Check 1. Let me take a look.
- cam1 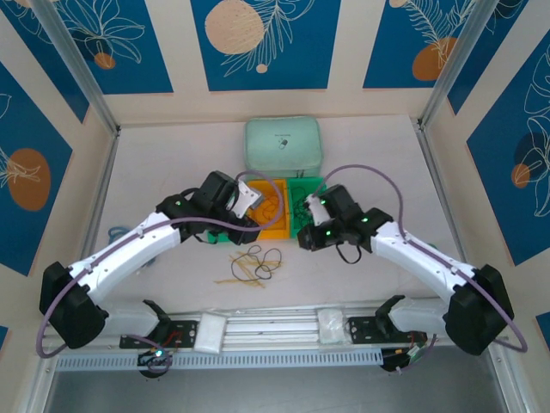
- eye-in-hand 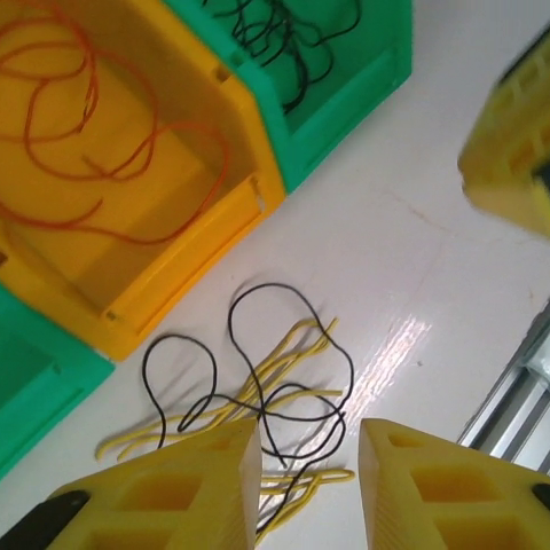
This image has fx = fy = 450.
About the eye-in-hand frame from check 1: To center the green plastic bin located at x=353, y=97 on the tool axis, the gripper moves 2.5 cm right and 5.2 cm up.
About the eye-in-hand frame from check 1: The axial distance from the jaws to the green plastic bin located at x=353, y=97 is 19.6 cm.
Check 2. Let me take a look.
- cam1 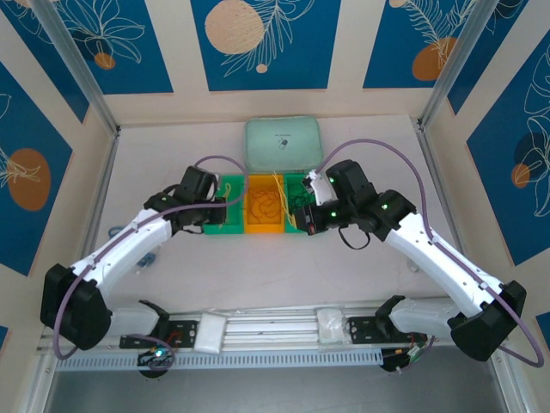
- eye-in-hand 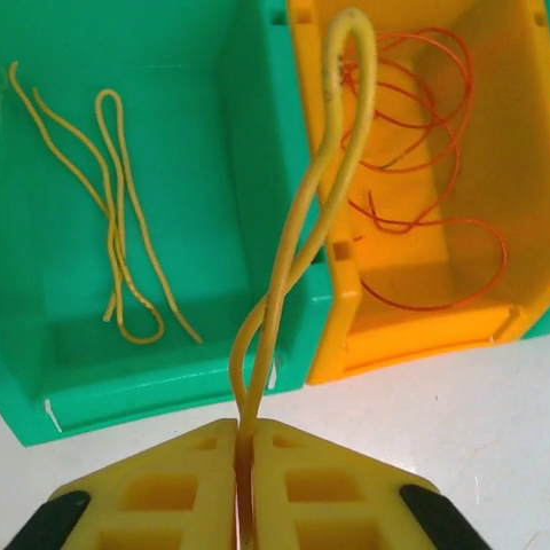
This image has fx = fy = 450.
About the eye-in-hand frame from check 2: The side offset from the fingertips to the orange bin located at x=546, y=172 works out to 13.3 cm right.
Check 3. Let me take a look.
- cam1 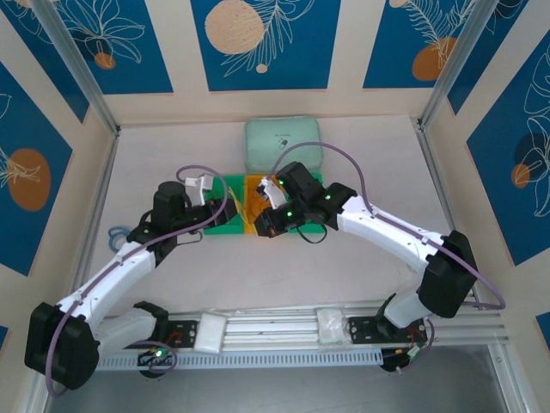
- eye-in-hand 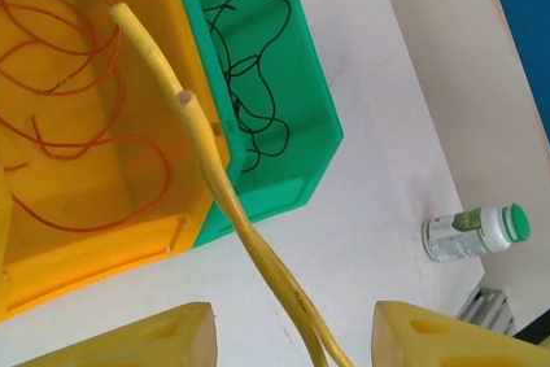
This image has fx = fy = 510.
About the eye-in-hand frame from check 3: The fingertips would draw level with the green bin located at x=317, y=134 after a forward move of 26.1 cm.
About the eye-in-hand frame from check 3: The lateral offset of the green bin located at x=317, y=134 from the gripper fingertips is 2.0 cm right.
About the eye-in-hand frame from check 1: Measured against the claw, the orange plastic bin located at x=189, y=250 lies left.
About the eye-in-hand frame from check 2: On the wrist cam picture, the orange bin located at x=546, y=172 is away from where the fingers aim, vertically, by 2.8 cm up.
